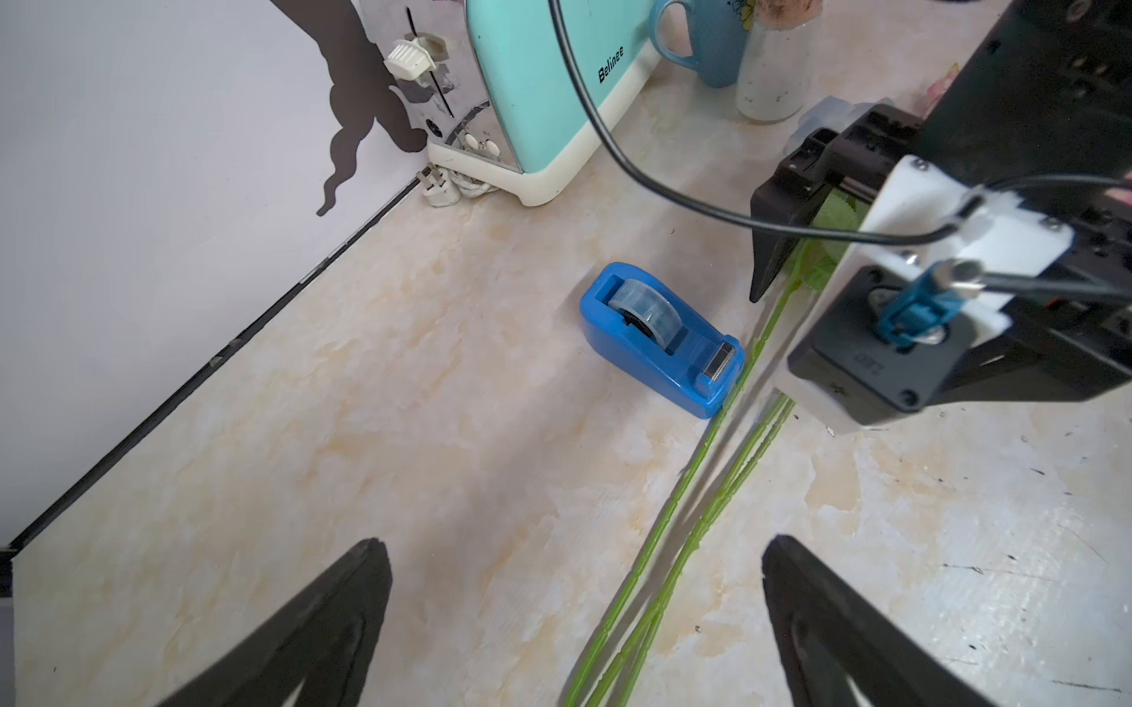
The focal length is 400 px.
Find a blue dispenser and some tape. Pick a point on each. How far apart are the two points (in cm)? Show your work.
Blue dispenser: pixel (670, 352), depth ≈ 27.5 cm
Tape: pixel (642, 305), depth ≈ 26.0 cm
Offset in the image plane ≈ 3.6 cm
Depth offset = 27.5 - 26.0 = 1.5 cm
Straight-line distance = √(offset in the image plane² + depth offset²) = √(3.6² + 1.5²) = 3.9 cm
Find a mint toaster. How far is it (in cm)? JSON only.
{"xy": [473, 57], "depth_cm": 29.0}
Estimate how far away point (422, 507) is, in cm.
30.4
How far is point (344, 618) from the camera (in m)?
0.079
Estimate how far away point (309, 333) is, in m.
0.408
